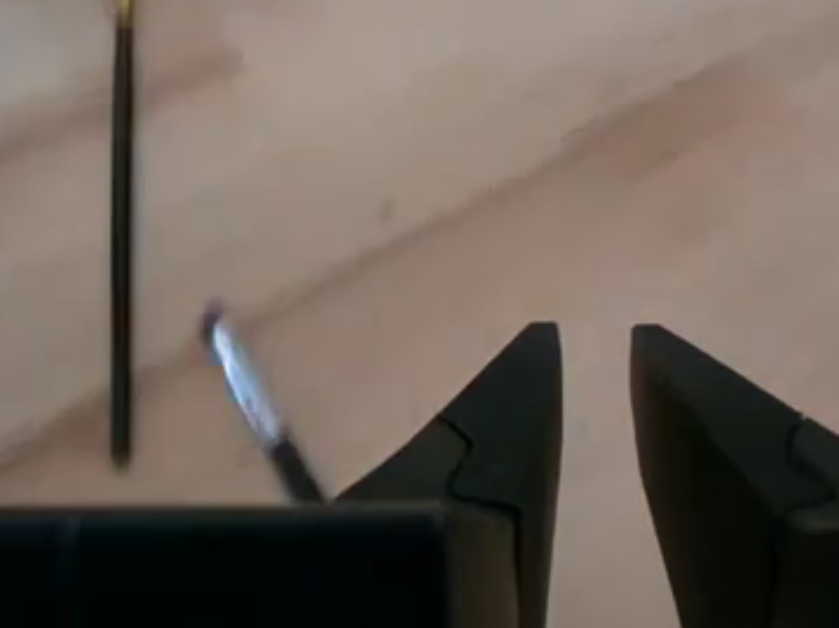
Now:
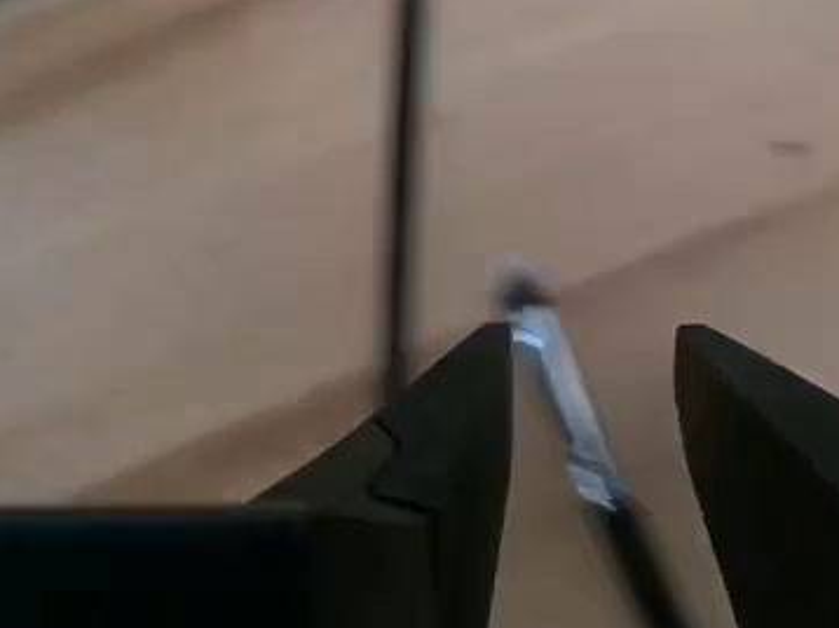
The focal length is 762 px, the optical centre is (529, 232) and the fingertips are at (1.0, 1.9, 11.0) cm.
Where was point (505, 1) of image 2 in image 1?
[196, 136]
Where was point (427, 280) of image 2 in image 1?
[142, 326]
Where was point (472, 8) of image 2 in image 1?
[173, 142]
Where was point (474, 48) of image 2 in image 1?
[175, 168]
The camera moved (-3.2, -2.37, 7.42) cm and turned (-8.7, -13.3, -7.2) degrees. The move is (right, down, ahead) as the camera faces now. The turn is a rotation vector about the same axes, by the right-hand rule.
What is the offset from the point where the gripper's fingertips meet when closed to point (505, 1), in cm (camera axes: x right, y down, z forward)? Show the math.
Match in image 1: (196, 136)
Lens distortion: small
With the camera's turn undone = (196, 136) rotated by (8.7, 13.3, 7.2) degrees = (404, -3)
Shift in x = 404 - 505 = -101 px
Pixels from centre = 404 - 529 = -125 px
Depth = (focal length * move right - pixels from centre * move ahead) / shift = (762 * (-3.2) - (-125) * 7.42) / (-101) = (-2438.4 - (-927.5)) / (-101) = -1510.9 / (-101) = 15.0 cm
Right of the camera = (x - centre x) * depth / focal length = (505 - 529) * 15.0 / 762 = -0.5 cm
Down from the camera = (y - centre y) * depth / focal length = (1 - 232) * 15.0 / 762 = -4.5 cm
From the fingertips = (right, down, depth) - fingertips = (-0.5, -4.5, 15.0) - (1.0, 1.9, 11.0) = (-1.5, -6.4, 4.0) cm
Between the fingers? no
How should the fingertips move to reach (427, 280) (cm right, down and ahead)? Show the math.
Match in image 1: (142, 326)
Lens distortion: small
With the camera's turn undone = (142, 326) rotated by (8.7, 13.3, 7.2) degrees = (344, 172)
Shift in y = 172 - 280 = -108 px
Pixels from centre = 172 - 232 = -60 px
Depth = (focal length * move down - pixels from centre * move ahead) / shift = (762 * (-2.37) - (-60) * 7.42) / (-108) = (-1805.94 - (-445.2)) / (-108) = -1360.74 / (-108) = 12.6 cm
Right of the camera = (x - centre x) * depth / focal length = (427 - 529) * 12.6 / 762 = -1.7 cm
Down from the camera = (y - centre y) * depth / focal length = (280 - 232) * 12.6 / 762 = 0.8 cm
From the fingertips = (right, down, depth) - fingertips = (-1.7, 0.8, 12.6) - (1.0, 1.9, 11.0) = (-2.7, -1.1, 1.6) cm
Between the fingers? no
